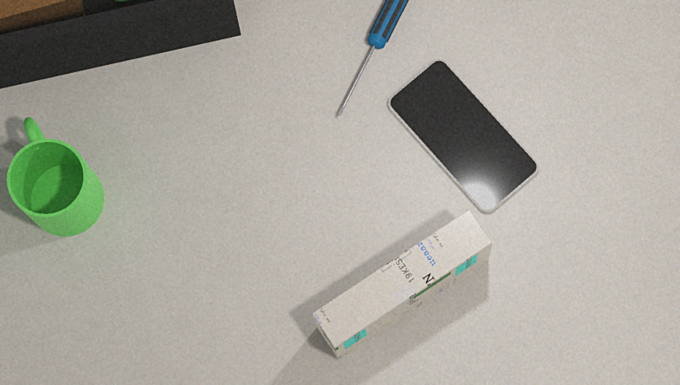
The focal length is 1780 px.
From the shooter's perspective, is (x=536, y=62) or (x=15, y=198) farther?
(x=536, y=62)

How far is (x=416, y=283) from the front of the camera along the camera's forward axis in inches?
64.29

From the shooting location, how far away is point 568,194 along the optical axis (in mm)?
1739

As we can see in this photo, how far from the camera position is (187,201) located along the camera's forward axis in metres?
1.753

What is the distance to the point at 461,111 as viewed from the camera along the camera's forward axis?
175.3 centimetres

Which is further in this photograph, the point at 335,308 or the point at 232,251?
the point at 232,251

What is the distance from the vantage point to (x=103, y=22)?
167.0cm

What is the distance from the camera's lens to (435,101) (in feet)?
5.762

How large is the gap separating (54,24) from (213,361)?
356 millimetres

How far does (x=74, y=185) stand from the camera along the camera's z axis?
175.7cm

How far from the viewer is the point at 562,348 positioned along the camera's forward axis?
5.603 ft

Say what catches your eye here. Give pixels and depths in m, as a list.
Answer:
- phone (463, 135): 1.748 m
- box (403, 284): 1.633 m

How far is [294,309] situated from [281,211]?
98mm

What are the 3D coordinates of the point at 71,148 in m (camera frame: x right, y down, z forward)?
(-0.252, -0.041, 1.669)

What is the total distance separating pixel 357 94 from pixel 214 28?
15.6 centimetres

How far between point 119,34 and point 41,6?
8.2cm

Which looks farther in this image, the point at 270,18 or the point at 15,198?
the point at 270,18

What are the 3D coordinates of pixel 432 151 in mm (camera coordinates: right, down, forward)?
(91, -40, 1745)
